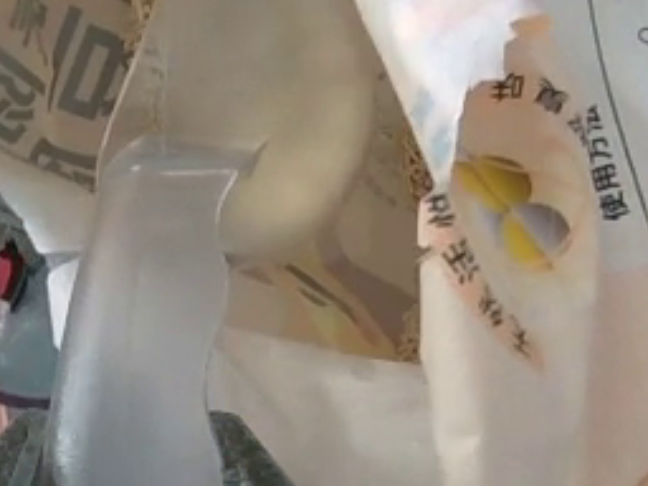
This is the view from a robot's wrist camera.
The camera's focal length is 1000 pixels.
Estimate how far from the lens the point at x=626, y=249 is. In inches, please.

approximately 6.4 inches

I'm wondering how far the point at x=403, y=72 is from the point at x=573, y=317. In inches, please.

approximately 1.6 inches

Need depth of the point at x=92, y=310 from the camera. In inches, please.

approximately 5.8 inches

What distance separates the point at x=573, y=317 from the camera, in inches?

approximately 5.7 inches

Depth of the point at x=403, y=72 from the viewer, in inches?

approximately 5.2 inches

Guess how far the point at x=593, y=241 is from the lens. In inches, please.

approximately 5.7 inches

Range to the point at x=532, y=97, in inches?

approximately 5.4 inches

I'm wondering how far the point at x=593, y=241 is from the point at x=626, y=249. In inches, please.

approximately 0.8 inches

